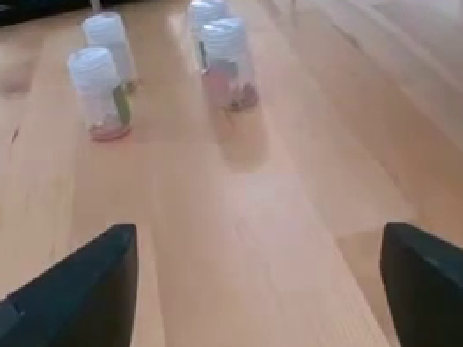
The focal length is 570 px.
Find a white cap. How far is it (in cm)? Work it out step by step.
Location: (95, 76)
Endpoints: (85, 47), (99, 91)
Span in the image = √((99 - 85)² + (91 - 47)²) = 46 px
Actual span ≈ 3.2 cm
Depth = focal length × actual span / span in the image = 570 × 3.2 / 46 = 39.7 cm
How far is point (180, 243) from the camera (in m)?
0.313
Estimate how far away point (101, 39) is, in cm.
45.3
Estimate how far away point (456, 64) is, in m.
0.430
